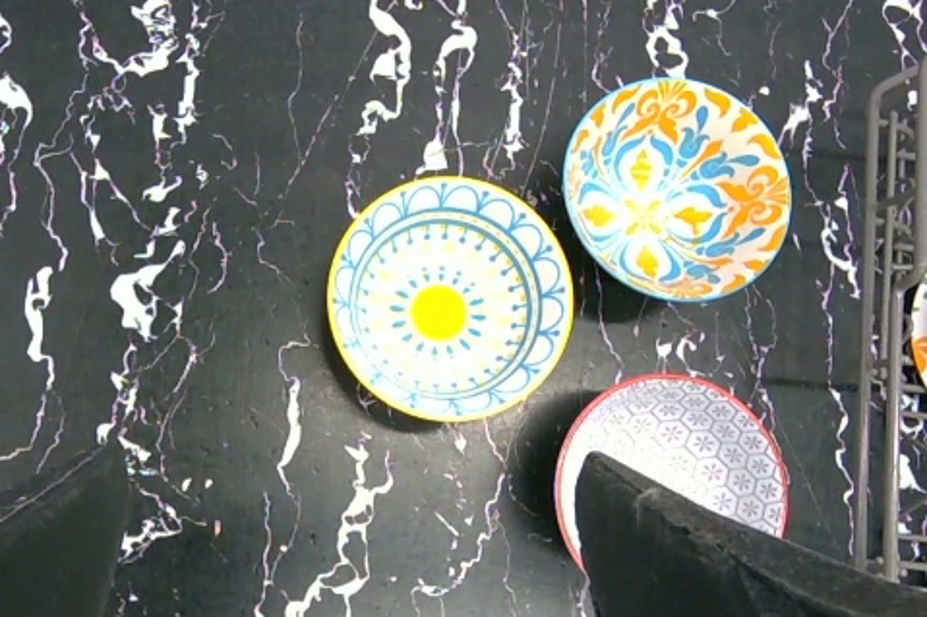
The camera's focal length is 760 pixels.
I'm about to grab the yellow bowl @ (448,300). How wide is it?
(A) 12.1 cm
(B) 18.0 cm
A

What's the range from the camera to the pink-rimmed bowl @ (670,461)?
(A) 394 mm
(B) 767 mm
A

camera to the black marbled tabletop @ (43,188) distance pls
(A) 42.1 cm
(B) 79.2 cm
A

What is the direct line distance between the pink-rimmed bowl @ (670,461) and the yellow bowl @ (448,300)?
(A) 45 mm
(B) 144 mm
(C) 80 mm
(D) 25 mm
B

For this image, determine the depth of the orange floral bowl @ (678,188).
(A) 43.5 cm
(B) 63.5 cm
A

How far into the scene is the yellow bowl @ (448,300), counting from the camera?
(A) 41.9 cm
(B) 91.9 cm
A

